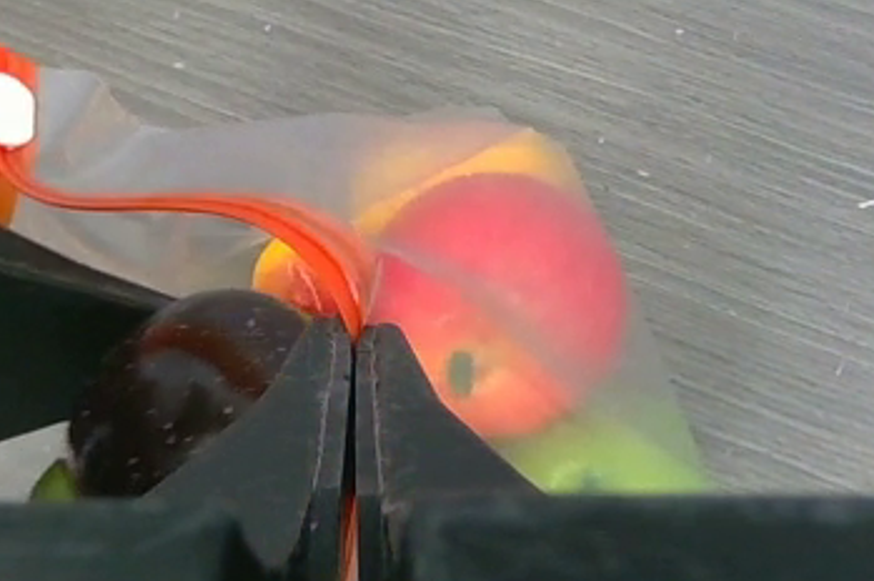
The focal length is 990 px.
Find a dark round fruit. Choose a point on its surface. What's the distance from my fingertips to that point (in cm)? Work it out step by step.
Where the fingertips would meet: pixel (352, 342), depth ≈ 14.9 cm
Dark round fruit: pixel (206, 356), depth ≈ 17.1 cm
Forward = object depth − fingertip depth = 17.1 − 14.9 = 2.2 cm
Right of the fingertips ≈ -2.6 cm
Down from the fingertips ≈ 0.5 cm
Straight-line distance = √(forward² + right² + down²) = √(2.2² + (-2.6)² + 0.5²) = 3.4 cm
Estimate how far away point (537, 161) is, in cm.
39.4
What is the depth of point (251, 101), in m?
0.425
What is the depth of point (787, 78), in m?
0.398
